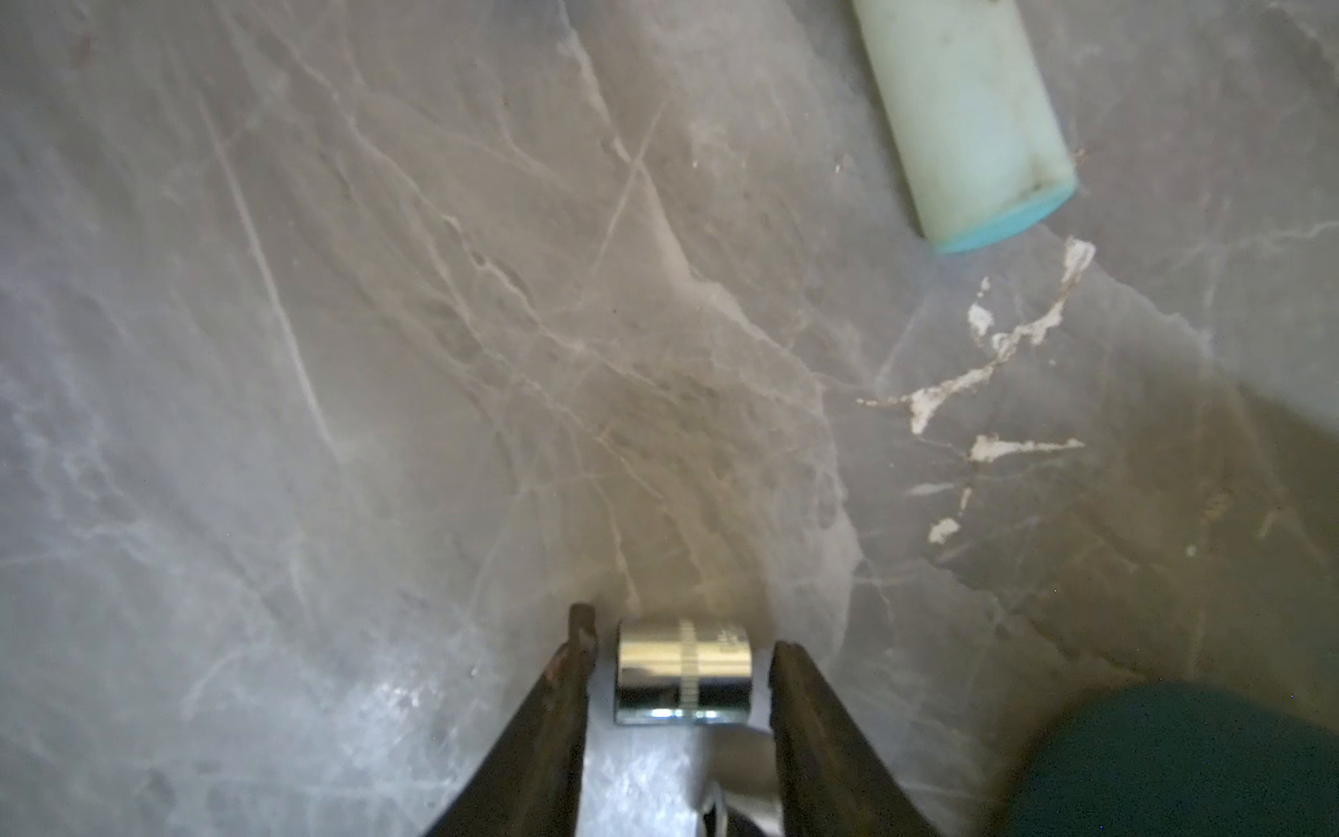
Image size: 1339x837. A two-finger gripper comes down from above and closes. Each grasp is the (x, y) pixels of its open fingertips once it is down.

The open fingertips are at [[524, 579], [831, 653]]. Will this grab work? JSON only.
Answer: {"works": false, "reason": "slips"}

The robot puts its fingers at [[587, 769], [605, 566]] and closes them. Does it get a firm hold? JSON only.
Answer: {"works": false, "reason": "slips"}

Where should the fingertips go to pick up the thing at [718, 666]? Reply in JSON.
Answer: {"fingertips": [[674, 762], [679, 564]]}

